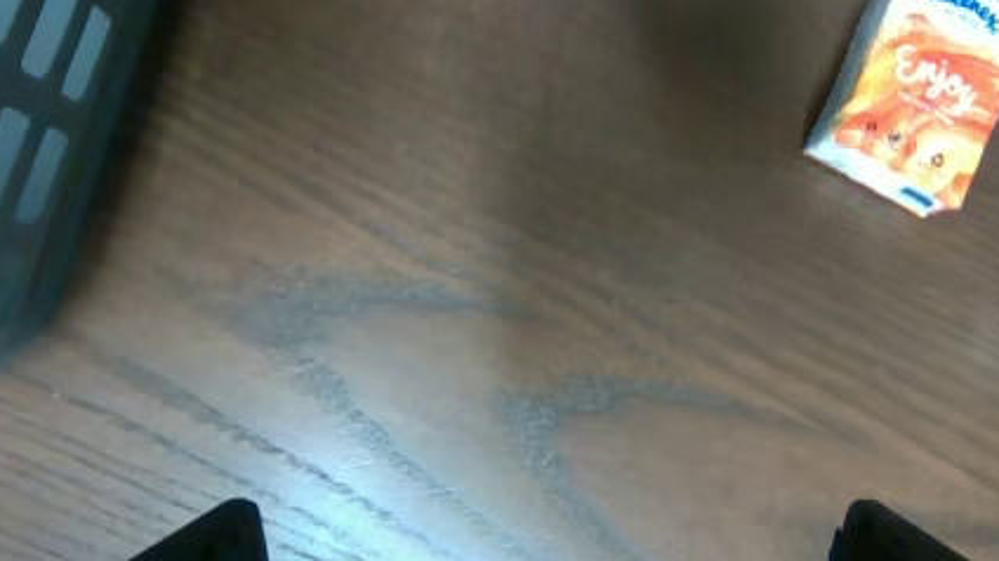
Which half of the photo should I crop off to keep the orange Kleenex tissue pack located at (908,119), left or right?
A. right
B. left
B
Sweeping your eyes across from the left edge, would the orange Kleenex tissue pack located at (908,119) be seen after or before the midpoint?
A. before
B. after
B
